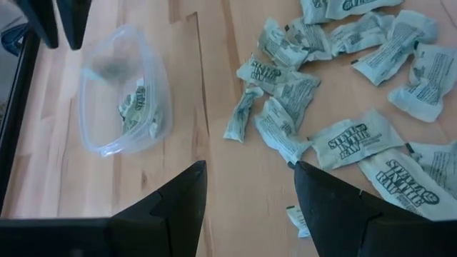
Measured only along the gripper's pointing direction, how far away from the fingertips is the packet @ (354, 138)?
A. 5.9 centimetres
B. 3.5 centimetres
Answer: A.
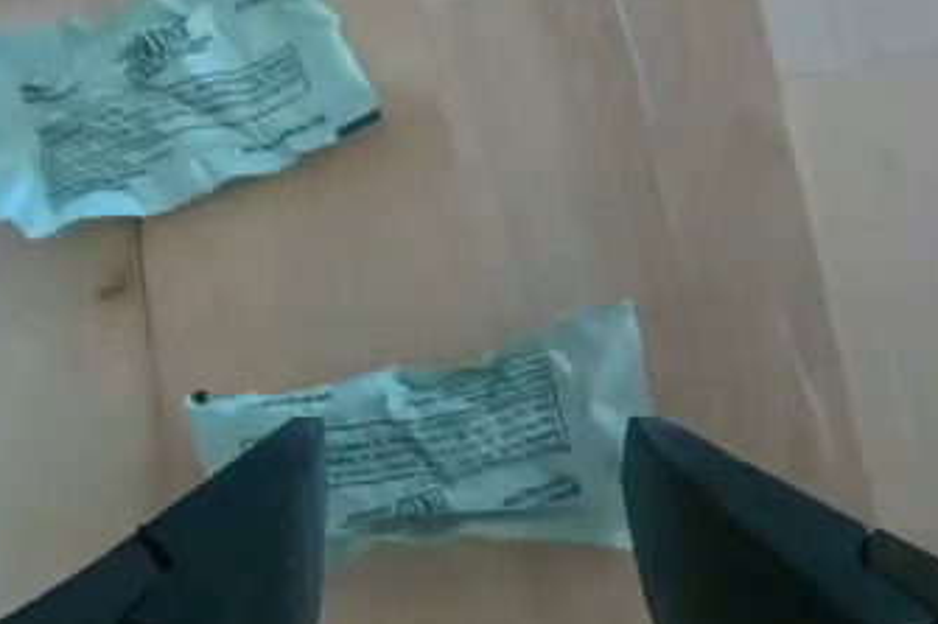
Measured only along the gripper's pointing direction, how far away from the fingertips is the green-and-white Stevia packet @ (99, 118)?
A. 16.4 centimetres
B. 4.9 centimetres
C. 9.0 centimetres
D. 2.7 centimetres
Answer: D.
